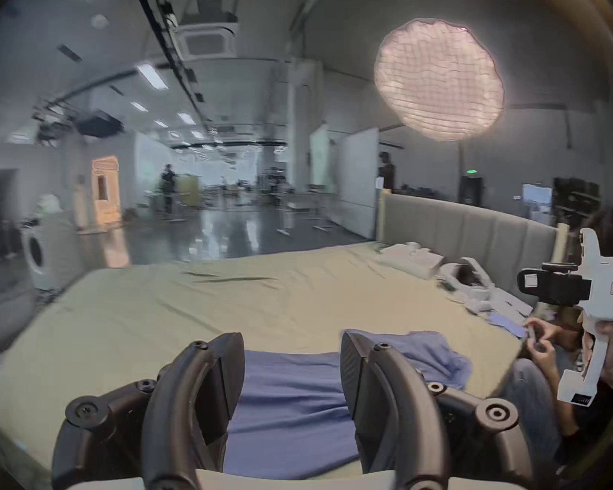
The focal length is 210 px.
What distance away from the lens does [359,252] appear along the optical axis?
4.203 feet

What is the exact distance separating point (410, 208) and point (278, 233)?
293.4cm

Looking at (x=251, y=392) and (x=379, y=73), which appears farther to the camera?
(x=379, y=73)

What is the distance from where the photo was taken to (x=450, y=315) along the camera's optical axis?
616 mm

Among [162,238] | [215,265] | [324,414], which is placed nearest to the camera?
[324,414]

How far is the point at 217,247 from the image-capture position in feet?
10.19

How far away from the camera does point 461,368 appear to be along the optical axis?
0.36 metres

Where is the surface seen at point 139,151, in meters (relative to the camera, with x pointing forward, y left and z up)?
(4.923, 5.375, 3.063)

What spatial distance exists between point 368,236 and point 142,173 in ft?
22.39

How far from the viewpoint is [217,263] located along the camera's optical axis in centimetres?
107.3

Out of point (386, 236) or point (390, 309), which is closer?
point (390, 309)

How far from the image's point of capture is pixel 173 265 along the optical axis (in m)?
1.02

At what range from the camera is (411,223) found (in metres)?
1.21

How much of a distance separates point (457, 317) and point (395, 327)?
256mm

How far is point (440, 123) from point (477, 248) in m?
0.88

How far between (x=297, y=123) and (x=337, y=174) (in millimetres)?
2496

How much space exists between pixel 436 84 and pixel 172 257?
3.47m

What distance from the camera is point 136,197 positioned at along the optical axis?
199.60 inches

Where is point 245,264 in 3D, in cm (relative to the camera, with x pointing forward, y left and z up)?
(106.8, 32.0, -10.4)

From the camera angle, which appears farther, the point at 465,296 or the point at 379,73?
the point at 379,73

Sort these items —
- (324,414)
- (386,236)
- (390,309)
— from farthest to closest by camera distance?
(386,236) → (390,309) → (324,414)

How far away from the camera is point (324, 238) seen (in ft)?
11.65

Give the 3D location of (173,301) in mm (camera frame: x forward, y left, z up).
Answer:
(676, 501, -217)
